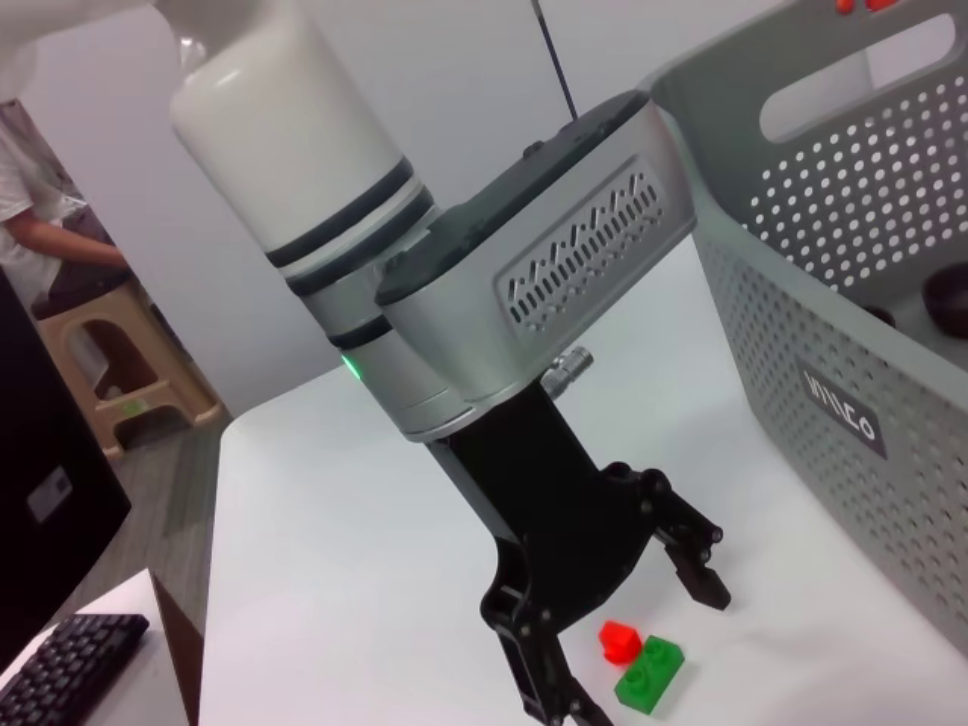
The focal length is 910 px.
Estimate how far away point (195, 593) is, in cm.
185.6
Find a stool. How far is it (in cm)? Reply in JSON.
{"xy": [129, 384], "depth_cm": 264.5}
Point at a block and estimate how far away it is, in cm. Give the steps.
Location: (619, 642)
Endpoints: (599, 633), (638, 653)
Size in pixels = √((638 − 599)² + (653 − 633)²) = 44 px
True size ≈ 1.9 cm
Depth = focal length × true size / size in pixels = 910 × 1.9 / 44 = 39.3 cm
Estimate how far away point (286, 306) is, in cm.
79.6
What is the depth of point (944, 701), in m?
0.344
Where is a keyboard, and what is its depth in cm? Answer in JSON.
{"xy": [68, 664], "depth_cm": 88.4}
